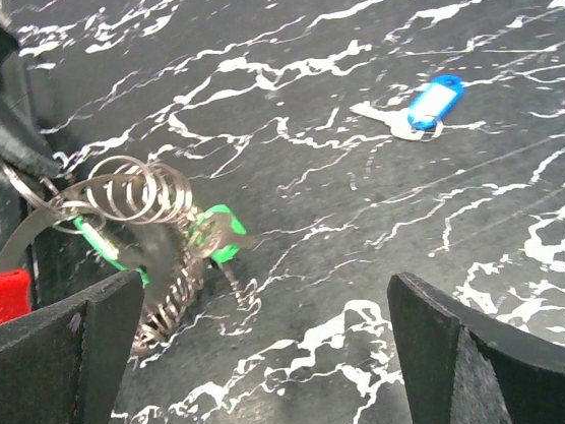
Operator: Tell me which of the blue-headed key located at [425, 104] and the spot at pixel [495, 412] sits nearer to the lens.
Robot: the spot at pixel [495, 412]
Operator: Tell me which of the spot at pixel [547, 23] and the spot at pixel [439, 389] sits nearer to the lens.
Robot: the spot at pixel [439, 389]
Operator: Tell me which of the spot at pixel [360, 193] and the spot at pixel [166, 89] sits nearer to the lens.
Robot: the spot at pixel [360, 193]
